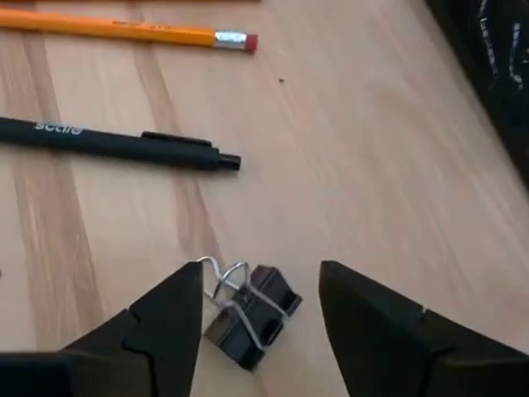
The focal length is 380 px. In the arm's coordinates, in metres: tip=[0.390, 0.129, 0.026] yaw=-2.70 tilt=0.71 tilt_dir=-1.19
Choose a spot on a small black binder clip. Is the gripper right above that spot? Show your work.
Small black binder clip: at (248, 314)
Where the gripper would land: (251, 287)
Offset right in the image: about -0.001 m
Offset up in the image: about -0.009 m
Image right, in the arm's axes = (cos(yaw), sin(yaw)) = (cos(-2.70), sin(-2.70)) = (-0.904, -0.427)
Image up, in the arm's axes = (-sin(yaw), cos(yaw)) = (0.427, -0.904)
Move = offset right * image right + offset up * image up = -0.001 * (-0.904, -0.427) + (-0.009) * (0.427, -0.904) = (-0.003, 0.009) m
Target = tip + move = (0.390, 0.129) + (-0.003, 0.009) = (0.387, 0.138) m
Distance to move = sqrt((-0.003)^2 + 0.009^2) = 0.009 m
Lined up (within 0.02 m)? 0.009 < 0.02, so yes
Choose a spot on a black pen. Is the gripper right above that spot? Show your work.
Black pen: at (54, 134)
Where the gripper would land: (251, 287)
Offset right in the image: about -0.077 m
Offset up in the image: about 0.060 m
Image right, in the arm's axes = (cos(yaw), sin(yaw)) = (cos(-2.70), sin(-2.70)) = (-0.904, -0.427)
Image up, in the arm's axes = (-sin(yaw), cos(yaw)) = (0.427, -0.904)
Move = offset right * image right + offset up * image up = -0.077 * (-0.904, -0.427) + 0.060 * (0.427, -0.904) = (0.095, -0.021) m
Target = tip + move = (0.390, 0.129) + (0.095, -0.021) = (0.485, 0.108) m
Distance to move = sqrt(0.095^2 + (-0.021)^2) = 0.097 m
Lined up (within 0.02 m)? 0.097 >= 0.02, so no
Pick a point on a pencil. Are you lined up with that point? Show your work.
Pencil: at (61, 22)
Where the gripper would land: (251, 287)
Offset right in the image: about -0.084 m
Offset up in the image: about 0.119 m
Image right, in the arm's axes = (cos(yaw), sin(yaw)) = (cos(-2.70), sin(-2.70)) = (-0.904, -0.427)
Image up, in the arm's axes = (-sin(yaw), cos(yaw)) = (0.427, -0.904)
Move = offset right * image right + offset up * image up = -0.084 * (-0.904, -0.427) + 0.119 * (0.427, -0.904) = (0.127, -0.072) m
Target = tip + move = (0.390, 0.129) + (0.127, -0.072) = (0.517, 0.057) m
Distance to move = sqrt(0.127^2 + (-0.072)^2) = 0.146 m
Lined up (within 0.02 m)? 0.146 >= 0.02, so no
